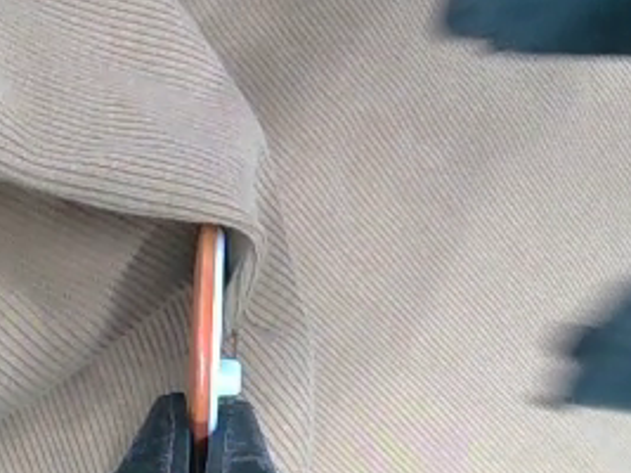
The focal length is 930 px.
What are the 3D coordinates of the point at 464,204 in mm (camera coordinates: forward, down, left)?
(234, -8, -36)

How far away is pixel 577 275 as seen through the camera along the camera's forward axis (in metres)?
0.263

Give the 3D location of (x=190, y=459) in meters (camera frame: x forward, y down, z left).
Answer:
(0.114, 0.028, 0.016)

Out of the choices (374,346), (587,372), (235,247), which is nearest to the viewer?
(587,372)

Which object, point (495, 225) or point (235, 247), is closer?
point (235, 247)

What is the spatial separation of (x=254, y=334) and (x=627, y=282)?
5.53 inches

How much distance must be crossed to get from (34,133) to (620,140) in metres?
0.186

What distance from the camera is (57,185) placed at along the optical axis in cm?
12.1

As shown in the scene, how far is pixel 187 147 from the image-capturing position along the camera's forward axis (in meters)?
0.140

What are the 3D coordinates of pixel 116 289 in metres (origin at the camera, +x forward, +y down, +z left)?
(0.157, 0.009, 0.034)

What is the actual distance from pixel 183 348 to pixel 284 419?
2.4 cm

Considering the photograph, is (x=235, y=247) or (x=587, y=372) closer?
(x=587, y=372)

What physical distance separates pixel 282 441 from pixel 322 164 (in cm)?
6.4

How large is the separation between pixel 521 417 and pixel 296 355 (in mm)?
106

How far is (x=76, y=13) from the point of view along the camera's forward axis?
14.4cm

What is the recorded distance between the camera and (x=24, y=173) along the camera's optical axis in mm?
118

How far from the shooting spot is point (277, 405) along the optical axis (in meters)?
0.174

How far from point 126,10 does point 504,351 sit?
14.6 centimetres

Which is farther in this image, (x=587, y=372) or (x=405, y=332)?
(x=405, y=332)

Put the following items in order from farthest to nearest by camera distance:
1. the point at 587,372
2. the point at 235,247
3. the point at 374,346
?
1. the point at 374,346
2. the point at 235,247
3. the point at 587,372

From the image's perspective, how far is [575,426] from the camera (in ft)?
0.901

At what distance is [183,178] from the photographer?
0.445 ft

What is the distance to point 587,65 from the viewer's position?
0.817 feet
